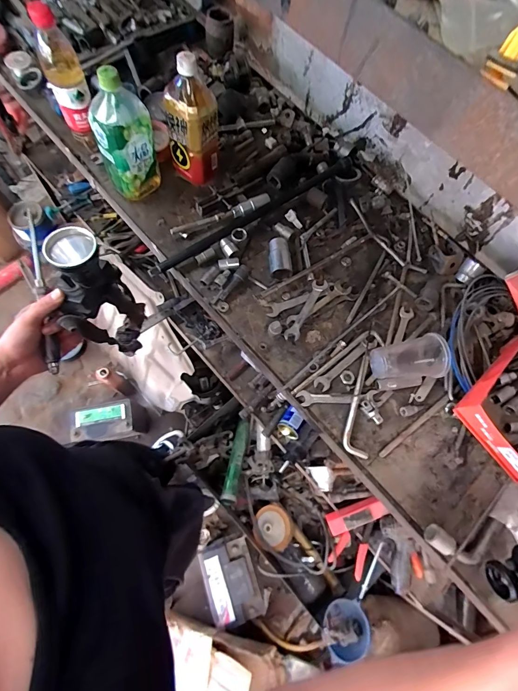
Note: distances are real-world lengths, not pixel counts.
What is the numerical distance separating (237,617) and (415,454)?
0.92 metres

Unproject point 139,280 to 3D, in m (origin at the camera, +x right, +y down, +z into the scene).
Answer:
(-0.389, -0.210, 1.120)

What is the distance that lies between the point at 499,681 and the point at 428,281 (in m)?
0.58

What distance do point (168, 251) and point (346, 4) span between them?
587mm

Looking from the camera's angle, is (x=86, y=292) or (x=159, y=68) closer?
(x=86, y=292)

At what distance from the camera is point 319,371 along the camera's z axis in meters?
0.61

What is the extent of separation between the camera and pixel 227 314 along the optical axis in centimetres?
63.9

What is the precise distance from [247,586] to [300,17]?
1360mm

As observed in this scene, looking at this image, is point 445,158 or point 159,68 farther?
point 159,68

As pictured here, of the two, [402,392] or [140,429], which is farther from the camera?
[140,429]

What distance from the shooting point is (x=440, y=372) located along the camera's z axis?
580 mm

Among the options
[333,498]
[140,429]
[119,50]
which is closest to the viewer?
[119,50]

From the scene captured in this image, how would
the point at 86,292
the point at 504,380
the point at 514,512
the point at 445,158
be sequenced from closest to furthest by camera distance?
the point at 86,292
the point at 514,512
the point at 504,380
the point at 445,158

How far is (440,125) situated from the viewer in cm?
14.4

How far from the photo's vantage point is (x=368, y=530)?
36.86 inches

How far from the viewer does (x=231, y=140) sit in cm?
77.7

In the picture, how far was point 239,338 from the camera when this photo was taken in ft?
2.03

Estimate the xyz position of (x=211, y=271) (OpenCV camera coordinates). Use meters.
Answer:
(-0.088, -0.138, 0.643)

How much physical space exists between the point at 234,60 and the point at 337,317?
0.64 m

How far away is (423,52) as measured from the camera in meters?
0.13

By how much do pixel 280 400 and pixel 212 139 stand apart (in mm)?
675

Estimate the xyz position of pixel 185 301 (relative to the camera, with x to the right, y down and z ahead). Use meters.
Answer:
(-0.229, -0.137, 1.082)

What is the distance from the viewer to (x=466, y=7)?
0.15 metres
